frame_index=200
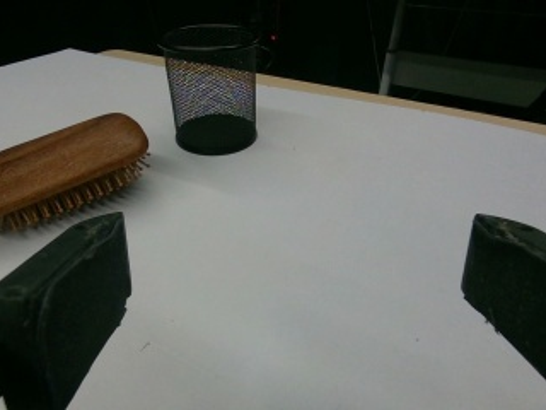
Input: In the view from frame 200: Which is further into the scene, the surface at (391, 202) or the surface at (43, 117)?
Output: The surface at (43, 117).
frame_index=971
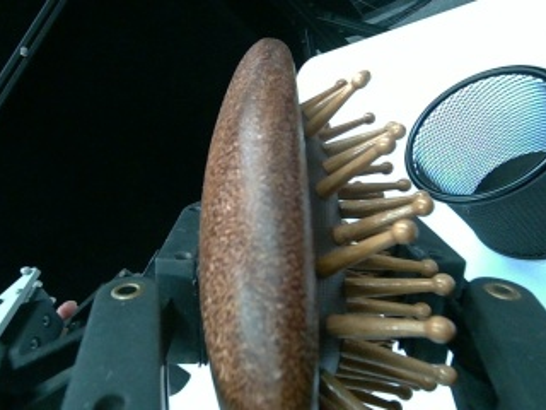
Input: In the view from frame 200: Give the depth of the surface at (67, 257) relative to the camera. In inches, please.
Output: 2.5 in.
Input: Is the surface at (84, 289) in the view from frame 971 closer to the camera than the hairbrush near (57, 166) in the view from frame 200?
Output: No.
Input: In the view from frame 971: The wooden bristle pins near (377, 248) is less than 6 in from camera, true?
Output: Yes.
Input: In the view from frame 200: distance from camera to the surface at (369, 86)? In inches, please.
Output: 76.7 in.
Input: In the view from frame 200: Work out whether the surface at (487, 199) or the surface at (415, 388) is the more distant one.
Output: The surface at (487, 199).
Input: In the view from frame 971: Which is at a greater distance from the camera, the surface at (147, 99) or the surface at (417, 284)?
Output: The surface at (147, 99).
